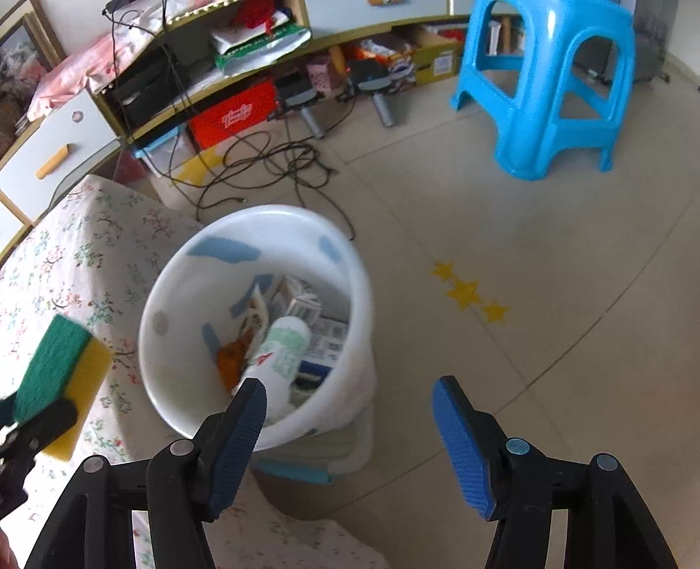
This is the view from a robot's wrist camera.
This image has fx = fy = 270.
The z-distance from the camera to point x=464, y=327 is 436 mm.
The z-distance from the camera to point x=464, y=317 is 442 mm.
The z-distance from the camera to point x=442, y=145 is 594 mm.
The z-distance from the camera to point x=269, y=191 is 607 mm.
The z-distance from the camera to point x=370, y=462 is 378 mm.
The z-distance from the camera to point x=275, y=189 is 607 mm.
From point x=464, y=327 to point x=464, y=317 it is 16 mm.
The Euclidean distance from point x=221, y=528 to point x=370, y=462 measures 269 mm.
